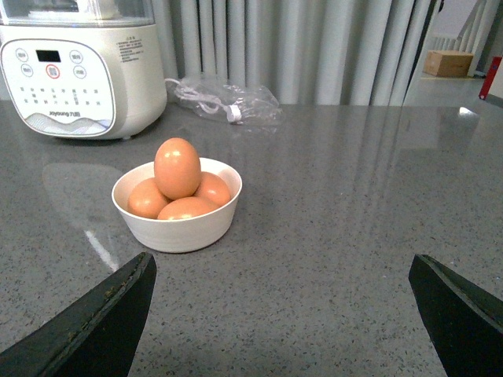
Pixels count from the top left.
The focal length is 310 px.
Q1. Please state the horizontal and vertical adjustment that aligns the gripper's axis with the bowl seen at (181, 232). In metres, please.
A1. In gripper coordinates, pointing the fingers straight at the bowl seen at (181, 232) calls for a shift of 0.065m left and 0.087m down.

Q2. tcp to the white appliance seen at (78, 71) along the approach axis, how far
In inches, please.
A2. The gripper's remaining advance to be level with the white appliance seen at (78, 71) is 14.3in.

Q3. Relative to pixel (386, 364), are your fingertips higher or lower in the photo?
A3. In the photo, the fingertips appear higher than pixel (386, 364).

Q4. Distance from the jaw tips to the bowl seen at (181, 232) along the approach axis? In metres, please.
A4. The bowl seen at (181, 232) lies ahead of the gripper tips, along the gripper axis, by 0.128m.

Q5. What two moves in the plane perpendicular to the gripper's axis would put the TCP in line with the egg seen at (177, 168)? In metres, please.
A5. Aligning the claw with the egg seen at (177, 168) in the gripper's own frame takes 0.074m left and 0.049m down.

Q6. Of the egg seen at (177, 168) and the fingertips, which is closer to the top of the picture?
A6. The egg seen at (177, 168) is closer to the top edge than the fingertips.

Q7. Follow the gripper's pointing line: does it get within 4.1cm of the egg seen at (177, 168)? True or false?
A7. false

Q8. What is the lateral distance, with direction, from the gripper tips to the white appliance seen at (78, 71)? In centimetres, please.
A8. The left/right gap between the gripper fingers and the white appliance seen at (78, 71) measures 24.0cm left.

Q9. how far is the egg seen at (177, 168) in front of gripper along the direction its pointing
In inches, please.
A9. Counting only the direction the gripper points, the egg seen at (177, 168) is ahead of the jaw tips by 6.7in.

